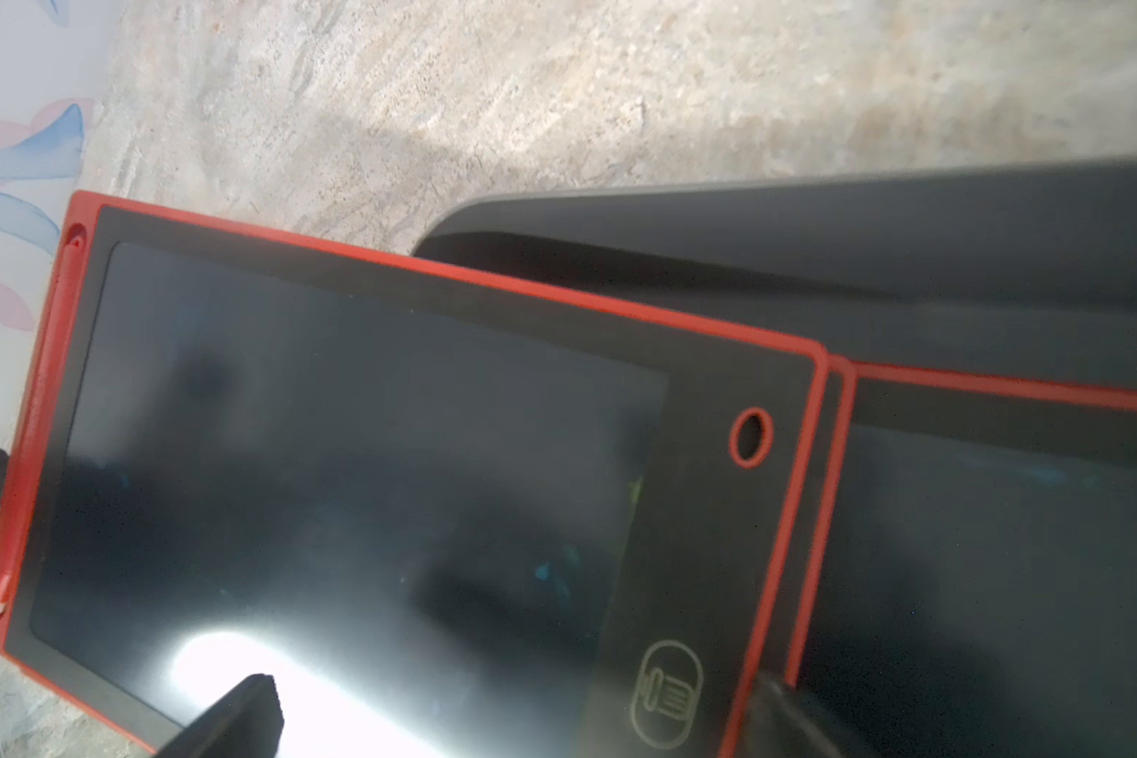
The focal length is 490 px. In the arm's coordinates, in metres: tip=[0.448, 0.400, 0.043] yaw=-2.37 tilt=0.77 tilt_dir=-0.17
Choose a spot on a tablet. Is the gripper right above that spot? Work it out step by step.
Tablet: at (428, 489)
Spot straight below the gripper: (519, 701)
Error right in the image: about -0.020 m
Error up in the image: about 0.038 m
Image right, in the arm's axes = (cos(yaw), sin(yaw)) = (cos(-2.37), sin(-2.37)) = (-0.717, -0.697)
Image up, in the arm's axes = (-sin(yaw), cos(yaw)) = (0.697, -0.717)
Move = error right * image right + error up * image up = -0.020 * (-0.717, -0.697) + 0.038 * (0.697, -0.717) = (0.041, -0.013) m
Goal = tip + move = (0.448, 0.400) + (0.041, -0.013) = (0.489, 0.387) m
Length of the move = sqrt(0.041^2 + (-0.013)^2) = 0.043 m
Lined up (within 0.02 m)? 0.043 >= 0.02, so no
